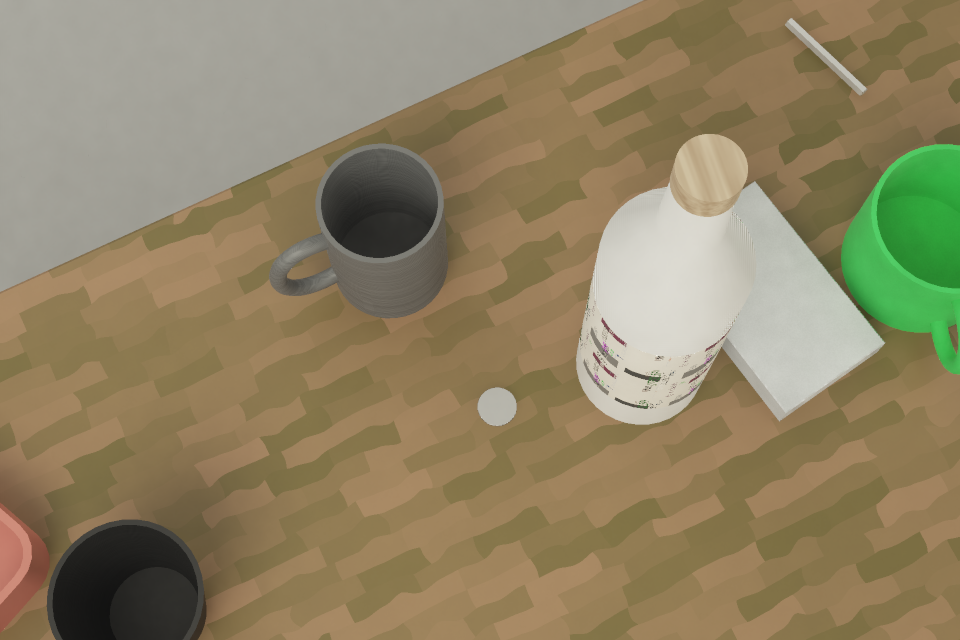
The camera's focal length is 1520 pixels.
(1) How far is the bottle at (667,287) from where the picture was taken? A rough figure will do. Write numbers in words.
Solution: Twenty-seven inches.
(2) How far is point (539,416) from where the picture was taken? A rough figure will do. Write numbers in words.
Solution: Thirty-five inches.
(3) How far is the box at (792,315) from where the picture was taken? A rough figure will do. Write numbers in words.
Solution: Thirty-five inches.
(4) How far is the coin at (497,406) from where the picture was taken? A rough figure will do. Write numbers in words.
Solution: Thirty-five inches.
